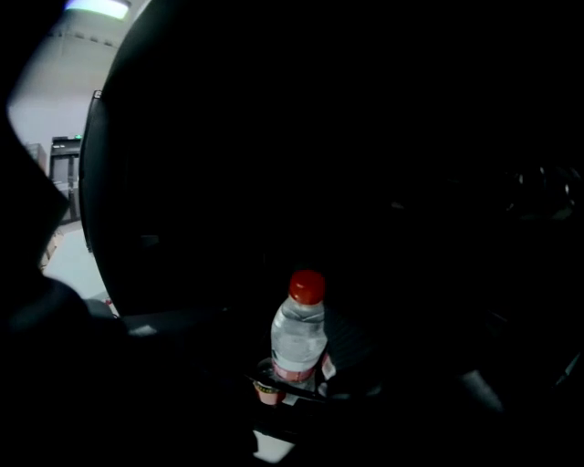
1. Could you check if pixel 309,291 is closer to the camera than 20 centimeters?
yes
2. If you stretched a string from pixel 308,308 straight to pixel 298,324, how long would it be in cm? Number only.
1.8
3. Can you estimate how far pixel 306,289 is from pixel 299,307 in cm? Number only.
2.1
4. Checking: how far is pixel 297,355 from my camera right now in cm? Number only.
10.8
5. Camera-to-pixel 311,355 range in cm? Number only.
10.8
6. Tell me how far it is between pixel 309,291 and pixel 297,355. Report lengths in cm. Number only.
7.4
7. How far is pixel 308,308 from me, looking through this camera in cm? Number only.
11.0
